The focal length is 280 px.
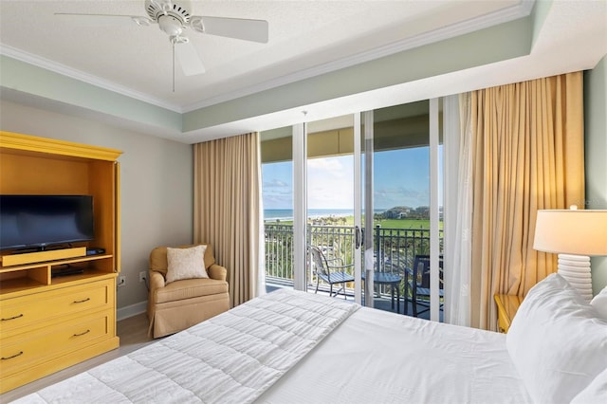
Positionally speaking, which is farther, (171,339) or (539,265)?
(539,265)

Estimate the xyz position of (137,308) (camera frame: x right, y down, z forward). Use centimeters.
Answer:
(-211, 136, 361)

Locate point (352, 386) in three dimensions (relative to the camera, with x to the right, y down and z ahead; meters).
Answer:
(0.19, 0.72, 1.10)

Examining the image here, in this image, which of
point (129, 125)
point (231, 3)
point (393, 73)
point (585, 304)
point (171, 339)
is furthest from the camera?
point (129, 125)

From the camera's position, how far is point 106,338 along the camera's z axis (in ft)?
8.82

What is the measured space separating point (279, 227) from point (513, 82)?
282 cm

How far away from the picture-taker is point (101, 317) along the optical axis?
2.67m

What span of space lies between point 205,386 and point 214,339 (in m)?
0.39

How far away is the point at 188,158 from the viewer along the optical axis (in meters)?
4.25

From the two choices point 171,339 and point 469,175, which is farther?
point 469,175

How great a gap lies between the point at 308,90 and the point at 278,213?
5.39 feet

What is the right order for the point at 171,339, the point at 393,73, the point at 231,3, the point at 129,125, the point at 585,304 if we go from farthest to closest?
the point at 129,125 → the point at 393,73 → the point at 231,3 → the point at 171,339 → the point at 585,304

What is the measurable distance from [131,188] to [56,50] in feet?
5.34

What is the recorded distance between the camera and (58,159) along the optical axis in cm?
284

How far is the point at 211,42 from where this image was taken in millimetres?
2195

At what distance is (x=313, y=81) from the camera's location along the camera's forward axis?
103 inches

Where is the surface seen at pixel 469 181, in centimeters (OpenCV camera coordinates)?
(140, -17, 239)

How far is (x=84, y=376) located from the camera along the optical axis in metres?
1.11

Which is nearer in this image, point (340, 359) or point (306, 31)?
point (340, 359)

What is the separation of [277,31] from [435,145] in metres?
1.69

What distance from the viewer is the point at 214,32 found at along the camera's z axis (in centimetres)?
161

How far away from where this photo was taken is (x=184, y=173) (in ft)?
13.8

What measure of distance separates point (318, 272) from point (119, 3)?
2947 millimetres
